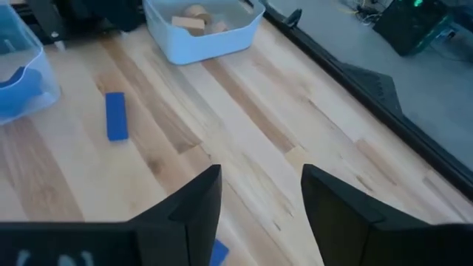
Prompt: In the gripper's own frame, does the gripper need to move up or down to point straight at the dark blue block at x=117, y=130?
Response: Down.

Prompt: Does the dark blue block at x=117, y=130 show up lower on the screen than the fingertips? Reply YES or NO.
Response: NO.

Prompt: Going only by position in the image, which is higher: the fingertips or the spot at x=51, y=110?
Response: The spot at x=51, y=110.

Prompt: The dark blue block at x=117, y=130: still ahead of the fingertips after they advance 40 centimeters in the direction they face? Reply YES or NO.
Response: NO.

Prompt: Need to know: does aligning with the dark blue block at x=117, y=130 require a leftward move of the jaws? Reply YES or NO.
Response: YES.

